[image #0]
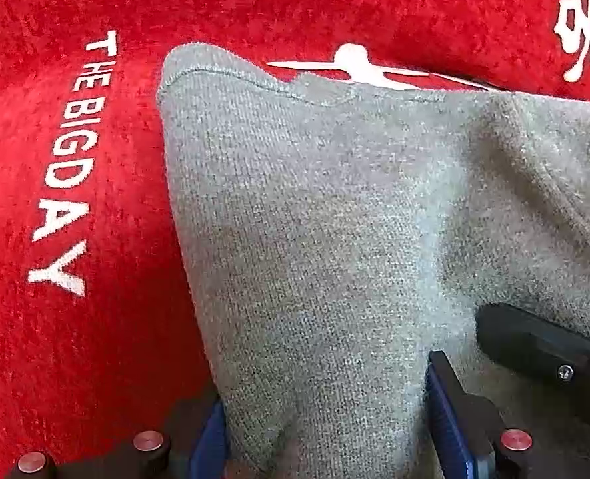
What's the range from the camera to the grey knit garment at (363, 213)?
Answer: 12.3 cm.
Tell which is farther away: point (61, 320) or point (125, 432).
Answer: Point (61, 320).
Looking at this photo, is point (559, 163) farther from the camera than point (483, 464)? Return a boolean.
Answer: True
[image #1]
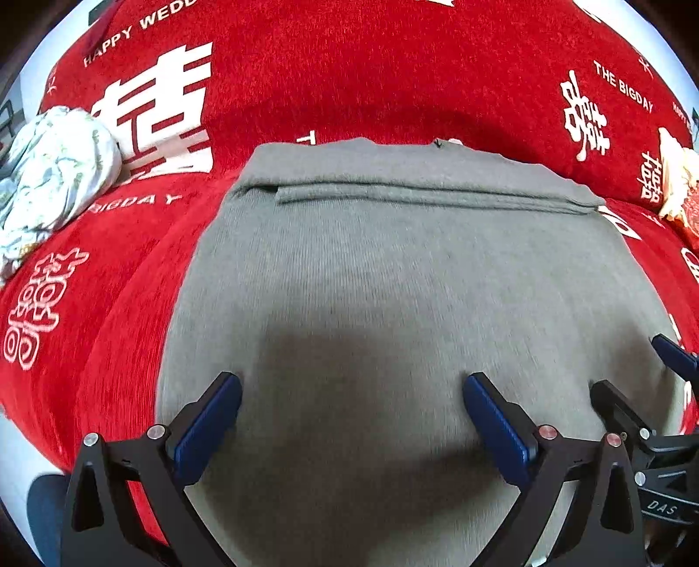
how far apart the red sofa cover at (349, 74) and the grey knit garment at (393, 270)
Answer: 36.4 cm.
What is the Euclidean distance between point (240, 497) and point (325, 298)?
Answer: 10.5 cm.
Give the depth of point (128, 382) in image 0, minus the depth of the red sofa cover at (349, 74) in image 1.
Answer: -14.8 cm.
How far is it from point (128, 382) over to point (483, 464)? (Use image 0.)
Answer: 14.6 cm.
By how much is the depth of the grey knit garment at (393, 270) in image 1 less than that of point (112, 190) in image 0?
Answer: 7.5 cm.
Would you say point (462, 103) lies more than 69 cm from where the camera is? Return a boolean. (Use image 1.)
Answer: False
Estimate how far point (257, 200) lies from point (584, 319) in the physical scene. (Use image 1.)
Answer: 25.8 cm.
